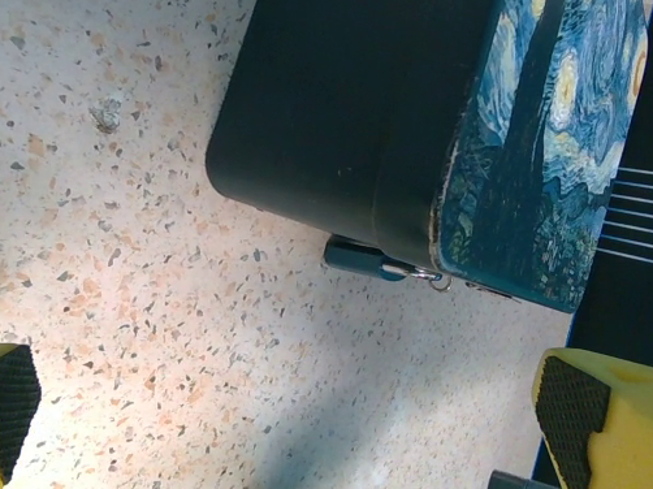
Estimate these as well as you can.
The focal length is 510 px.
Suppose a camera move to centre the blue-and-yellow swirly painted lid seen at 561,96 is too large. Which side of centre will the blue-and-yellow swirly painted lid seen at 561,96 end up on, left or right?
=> Left.
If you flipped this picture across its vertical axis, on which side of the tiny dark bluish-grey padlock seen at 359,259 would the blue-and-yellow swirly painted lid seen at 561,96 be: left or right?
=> Left.
